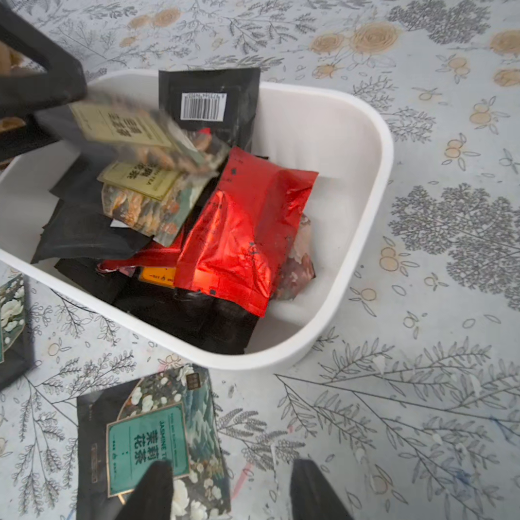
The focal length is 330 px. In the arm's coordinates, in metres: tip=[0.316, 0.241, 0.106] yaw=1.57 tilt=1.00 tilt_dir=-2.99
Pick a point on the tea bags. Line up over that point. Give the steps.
Tea bags: at (239, 227)
Going straight down, the gripper lands at: (272, 484)
Gap right in the picture ≈ -0.003 m
Gap up in the picture ≈ 0.105 m
Picture right, in the arm's axes = (cos(yaw), sin(yaw)) = (cos(1.57), sin(1.57)) = (0.001, 1.000)
Picture up, in the arm's axes = (-sin(yaw), cos(yaw)) = (-1.000, 0.001)
Move = gap right × picture right + gap up × picture up = -0.003 × (0.001, 1.000) + 0.105 × (-1.000, 0.001) = (-0.105, -0.003) m
Goal = tip + move = (0.316, 0.241) + (-0.105, -0.003) = (0.211, 0.238) m
Length of the move = √((-0.105)² + (-0.003)²) = 0.105 m
Lined up already (within 0.02 m)? 0.105 ≥ 0.02, so no
